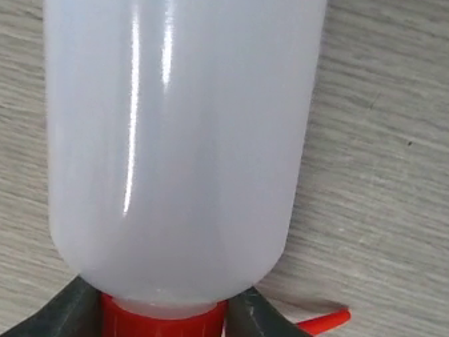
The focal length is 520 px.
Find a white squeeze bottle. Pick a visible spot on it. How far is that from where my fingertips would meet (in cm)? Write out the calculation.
Where the fingertips would meet: pixel (162, 287), depth ≈ 14.9 cm
White squeeze bottle: pixel (184, 11), depth ≈ 9.1 cm
Ahead = object depth − fingertip depth = 9.1 − 14.9 = -5.8 cm
Right of the fingertips ≈ 0.5 cm
Down from the fingertips ≈ -5.5 cm
Straight-line distance = √(ahead² + right² + down²) = √((-5.8)² + 0.5² + (-5.5)²) = 8.0 cm
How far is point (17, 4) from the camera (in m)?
0.147
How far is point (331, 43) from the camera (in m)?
0.137
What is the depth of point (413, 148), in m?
0.143
